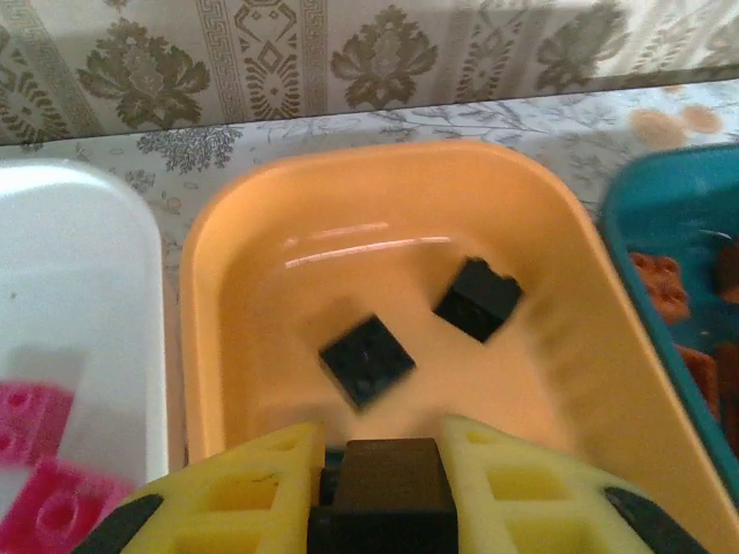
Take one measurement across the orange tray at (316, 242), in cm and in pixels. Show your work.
True size ≈ 17.2 cm
Opposite edges: (181, 274), (655, 358)
Apparent size = √((655 - 181)² + (358 - 274)²) = 481 px
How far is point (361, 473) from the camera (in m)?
0.075
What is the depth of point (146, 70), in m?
0.251
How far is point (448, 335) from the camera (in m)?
0.224
